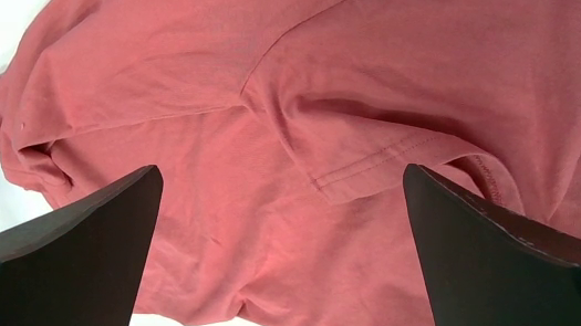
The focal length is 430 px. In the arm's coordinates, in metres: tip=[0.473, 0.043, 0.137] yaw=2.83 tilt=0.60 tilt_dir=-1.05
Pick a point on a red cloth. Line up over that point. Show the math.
Red cloth: at (323, 22)
Spot straight below the gripper: (376, 70)
Gap right in the image ~ -0.032 m
Gap up in the image ~ 0.022 m
Image right, in the arm's axes = (cos(yaw), sin(yaw)) = (cos(2.83), sin(2.83)) = (-0.952, 0.307)
Image up, in the arm's axes = (-sin(yaw), cos(yaw)) = (-0.307, -0.952)
Move = gap right * image right + gap up * image up = -0.032 * (-0.952, 0.307) + 0.022 * (-0.307, -0.952) = (0.024, -0.031) m
Goal = tip + move = (0.473, 0.043) + (0.024, -0.031) = (0.497, 0.012) m
Length of the move = sqrt(0.024**2 + (-0.031)**2) = 0.039 m
Lined up to begin with (within 0.02 m)? 0.039 >= 0.02, so no
